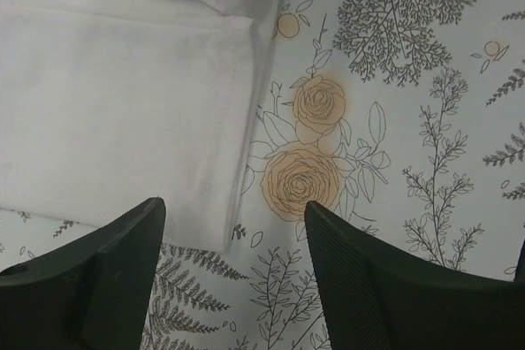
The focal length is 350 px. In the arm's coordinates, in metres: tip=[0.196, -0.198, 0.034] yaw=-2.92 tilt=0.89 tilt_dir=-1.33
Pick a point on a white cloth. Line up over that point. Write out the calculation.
White cloth: pixel (110, 90)
Where the gripper would land: (234, 201)
Error right in the image ~ -0.064 m
Error up in the image ~ 0.056 m
Image right, in the arm's axes = (cos(yaw), sin(yaw)) = (cos(-2.92), sin(-2.92)) = (-0.976, -0.220)
Image up, in the arm's axes = (-sin(yaw), cos(yaw)) = (0.220, -0.976)
Move = error right * image right + error up * image up = -0.064 * (-0.976, -0.220) + 0.056 * (0.220, -0.976) = (0.075, -0.041) m
New position = tip + move = (0.196, -0.198) + (0.075, -0.041) = (0.271, -0.239) m
Length of the move = sqrt(0.075**2 + (-0.041)**2) = 0.085 m
Lined up before the move (within 0.02 m)? 0.085 >= 0.02, so no
